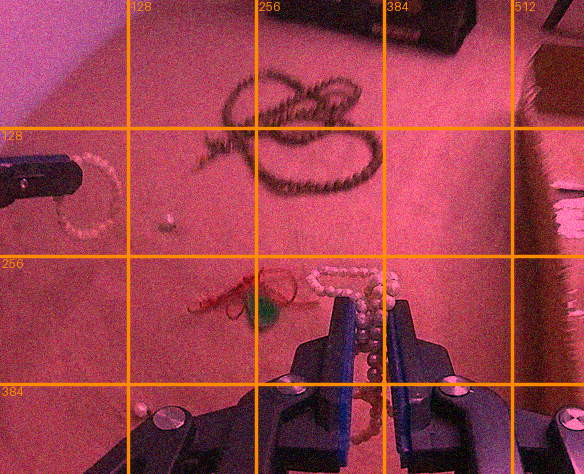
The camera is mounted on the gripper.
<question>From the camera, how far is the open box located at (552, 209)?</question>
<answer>5.6 inches.</answer>
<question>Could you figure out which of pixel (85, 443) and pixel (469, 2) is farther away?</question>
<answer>Pixel (469, 2).</answer>
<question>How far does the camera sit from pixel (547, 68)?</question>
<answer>8.4 inches.</answer>
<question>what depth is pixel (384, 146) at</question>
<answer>10.4 inches.</answer>
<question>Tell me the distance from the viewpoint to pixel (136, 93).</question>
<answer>15.1 inches.</answer>
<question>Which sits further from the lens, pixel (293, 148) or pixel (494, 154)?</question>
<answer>Pixel (293, 148).</answer>
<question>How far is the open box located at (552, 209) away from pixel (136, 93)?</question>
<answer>15.7 inches.</answer>
